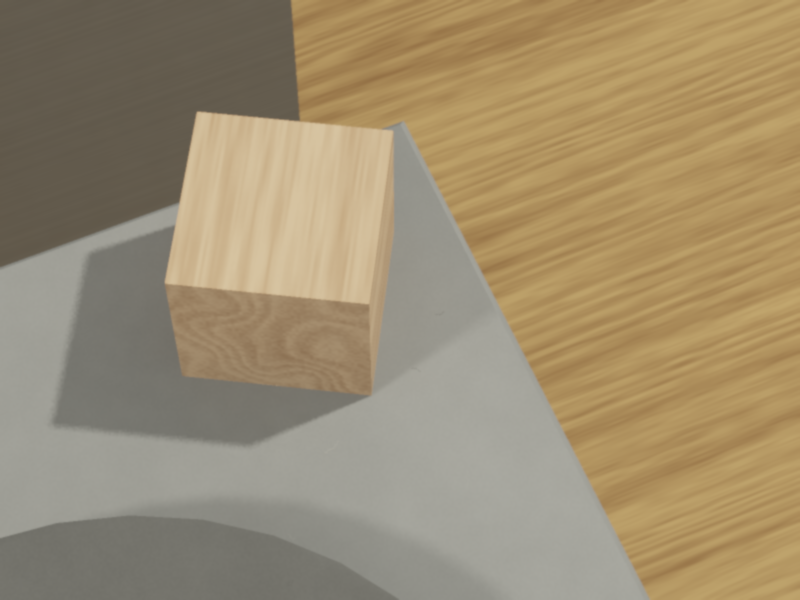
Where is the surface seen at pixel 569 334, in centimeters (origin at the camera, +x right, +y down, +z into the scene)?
(11.7, 2.4, 157.9)

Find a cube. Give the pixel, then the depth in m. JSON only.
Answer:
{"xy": [282, 253], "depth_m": 0.616}

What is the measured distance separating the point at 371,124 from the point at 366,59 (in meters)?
0.057

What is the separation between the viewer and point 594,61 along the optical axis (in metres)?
1.688

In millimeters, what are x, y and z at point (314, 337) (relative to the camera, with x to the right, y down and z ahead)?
(-24, 10, 629)

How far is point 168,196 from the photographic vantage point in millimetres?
937

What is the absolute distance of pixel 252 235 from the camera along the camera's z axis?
619mm

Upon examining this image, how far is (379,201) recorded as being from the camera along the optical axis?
62.4 cm

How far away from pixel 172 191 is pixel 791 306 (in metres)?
0.752

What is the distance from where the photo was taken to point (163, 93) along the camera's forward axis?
874 mm

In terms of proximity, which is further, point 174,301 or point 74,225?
point 74,225

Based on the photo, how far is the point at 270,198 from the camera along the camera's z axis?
24.59 inches

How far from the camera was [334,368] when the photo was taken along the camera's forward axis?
645mm

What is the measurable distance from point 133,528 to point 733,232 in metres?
1.059

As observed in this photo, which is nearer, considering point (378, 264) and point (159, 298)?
point (378, 264)

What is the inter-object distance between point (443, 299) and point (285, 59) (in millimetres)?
242

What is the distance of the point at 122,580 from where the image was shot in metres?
0.611

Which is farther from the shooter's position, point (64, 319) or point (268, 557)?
point (64, 319)
